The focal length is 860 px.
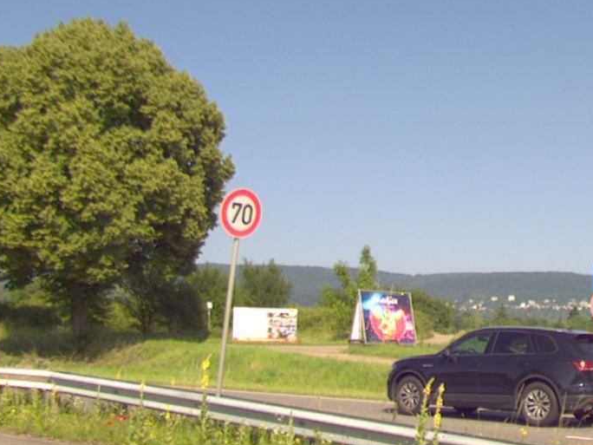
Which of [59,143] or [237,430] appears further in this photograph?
[59,143]

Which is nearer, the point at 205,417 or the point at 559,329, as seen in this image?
the point at 205,417

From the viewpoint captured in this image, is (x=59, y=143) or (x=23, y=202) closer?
(x=23, y=202)

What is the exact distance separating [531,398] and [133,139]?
30986mm

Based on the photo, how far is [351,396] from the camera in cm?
2168

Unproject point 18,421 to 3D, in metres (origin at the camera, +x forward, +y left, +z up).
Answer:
(12.85, 3.92, -2.78)

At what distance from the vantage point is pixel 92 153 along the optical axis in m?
39.6

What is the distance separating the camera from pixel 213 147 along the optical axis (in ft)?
145

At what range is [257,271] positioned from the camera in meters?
71.4

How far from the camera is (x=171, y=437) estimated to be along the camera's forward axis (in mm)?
10035

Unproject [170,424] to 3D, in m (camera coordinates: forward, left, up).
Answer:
(10.53, 1.49, -2.37)

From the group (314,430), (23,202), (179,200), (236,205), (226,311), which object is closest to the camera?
(314,430)

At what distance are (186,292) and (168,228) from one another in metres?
13.6

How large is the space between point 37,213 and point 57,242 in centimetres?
143

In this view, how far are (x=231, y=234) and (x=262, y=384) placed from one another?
1633 centimetres

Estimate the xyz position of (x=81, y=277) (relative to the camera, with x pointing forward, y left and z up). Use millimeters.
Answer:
(39483, 9220, -2390)

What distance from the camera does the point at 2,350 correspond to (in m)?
50.1

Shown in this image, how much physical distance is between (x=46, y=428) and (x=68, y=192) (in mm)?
27797

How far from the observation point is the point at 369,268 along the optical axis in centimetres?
5863

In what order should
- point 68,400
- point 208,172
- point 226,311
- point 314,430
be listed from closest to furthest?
point 314,430, point 68,400, point 208,172, point 226,311

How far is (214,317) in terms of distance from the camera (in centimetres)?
5884

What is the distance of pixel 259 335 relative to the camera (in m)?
47.8

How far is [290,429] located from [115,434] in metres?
2.25
